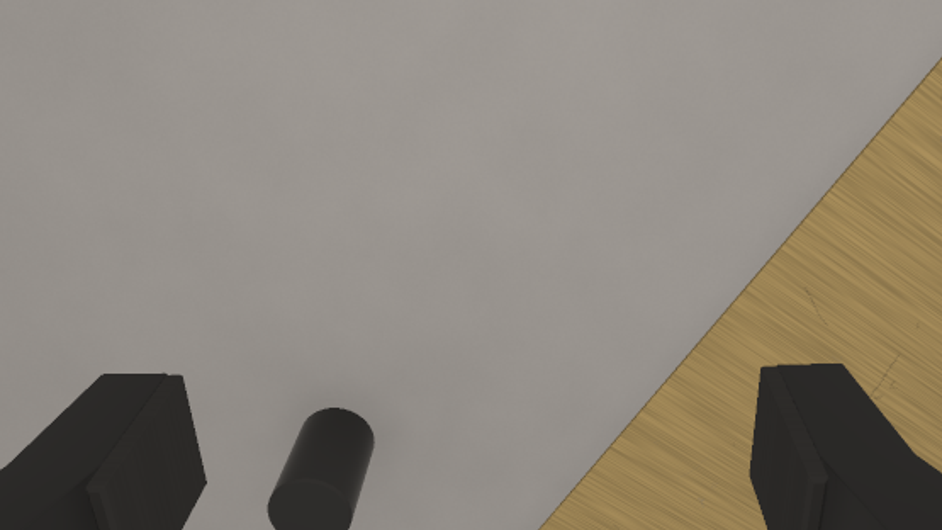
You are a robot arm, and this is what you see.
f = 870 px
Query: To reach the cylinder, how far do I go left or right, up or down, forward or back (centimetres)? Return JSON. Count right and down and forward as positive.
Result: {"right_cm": -4.5, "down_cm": 6.9, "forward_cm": 7.6}
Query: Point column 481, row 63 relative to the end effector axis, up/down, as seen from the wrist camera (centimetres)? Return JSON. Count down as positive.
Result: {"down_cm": -2.5}
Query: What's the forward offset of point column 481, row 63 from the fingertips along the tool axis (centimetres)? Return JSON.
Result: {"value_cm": 11.1}
